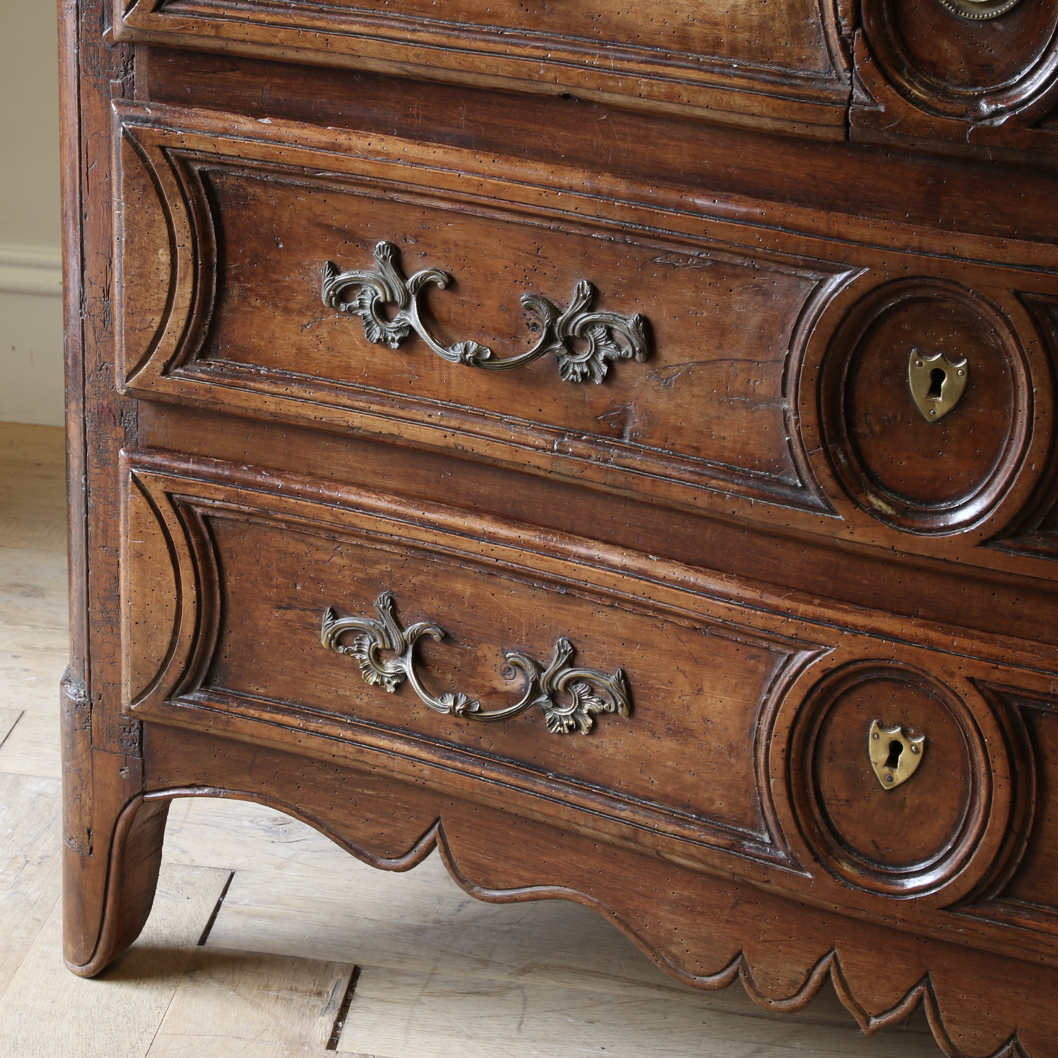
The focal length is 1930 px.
The carved oval medallion located at [896, 421]: how wide?
Options: 5 inches | 3 inches
5 inches

How far does the acanthus leaf brass ornament located at [551, 318] extend at its longest?
Options: 8 inches | 4 inches
8 inches

From where this photo was taken, how far away is the carved oval medallion located at [896, 421]?
Options: 10 inches | 45 inches | 16 inches | 27 inches
45 inches

Check whether the width of the brass shield escutcheon located at [935, 383] is under 0.6 inches.
Options: Yes | No
No

how far away is the acanthus leaf brass ornament located at [551, 318] from the brass shield escutcheon located at [935, 383]
Options: 3 inches | 5 inches | 9 inches | 18 inches
9 inches

